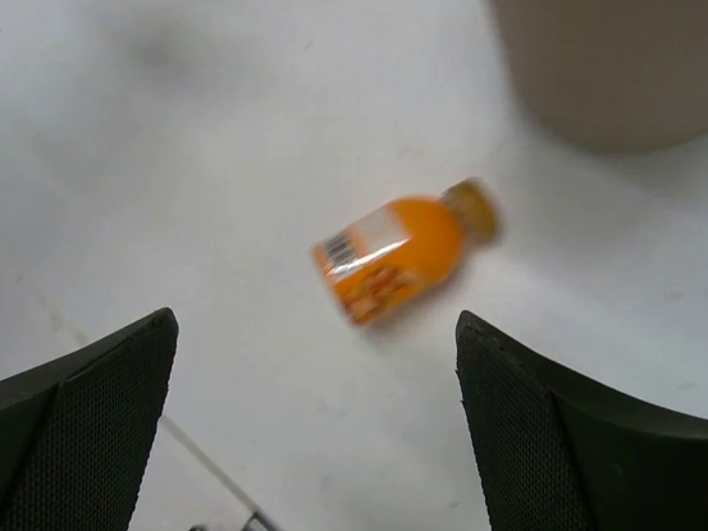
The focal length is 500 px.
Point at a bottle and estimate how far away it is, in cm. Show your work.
Pixel: (402, 248)
Opposite edges: (330, 290), (488, 200)
Apparent size = √((488 - 330)² + (290 - 200)²) = 182 px
True size ≈ 11.6 cm
Depth = focal length · true size / apparent size = 500 · 11.6 / 182 = 31.9 cm
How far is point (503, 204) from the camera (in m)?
0.35
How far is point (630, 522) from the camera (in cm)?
6.2
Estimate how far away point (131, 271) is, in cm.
47.2
